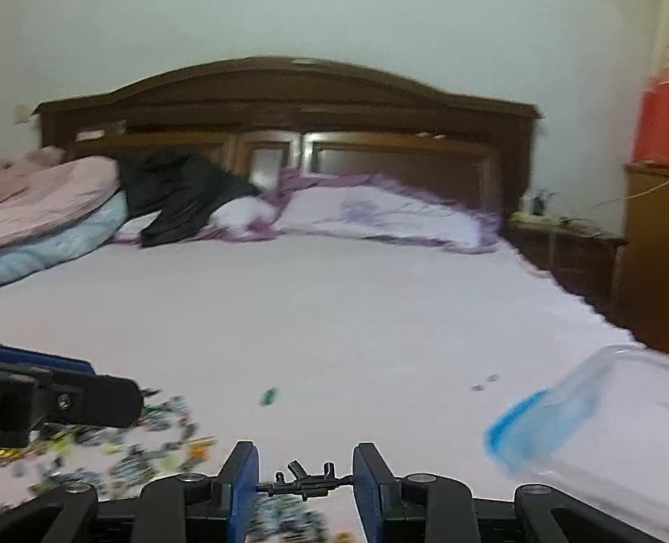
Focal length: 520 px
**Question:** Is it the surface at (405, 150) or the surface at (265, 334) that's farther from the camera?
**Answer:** surface at (405, 150)

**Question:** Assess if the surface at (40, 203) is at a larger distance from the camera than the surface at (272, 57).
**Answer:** no

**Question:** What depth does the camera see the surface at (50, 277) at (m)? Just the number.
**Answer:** 1.09

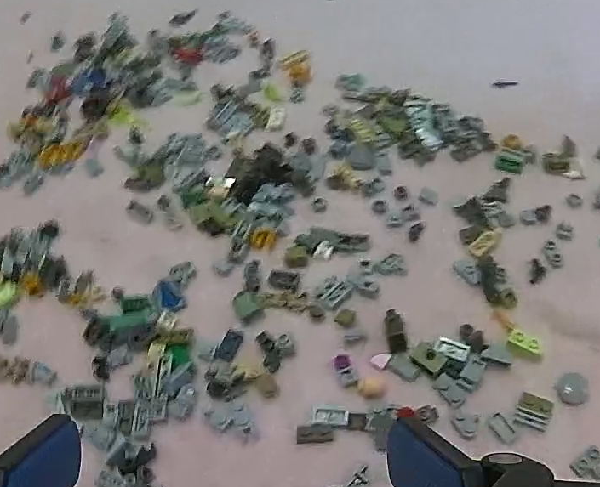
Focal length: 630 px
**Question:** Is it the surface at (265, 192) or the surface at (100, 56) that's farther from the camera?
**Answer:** surface at (100, 56)

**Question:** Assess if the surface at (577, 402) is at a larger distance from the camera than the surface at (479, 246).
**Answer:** no

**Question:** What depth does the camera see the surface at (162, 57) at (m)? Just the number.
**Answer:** 0.47

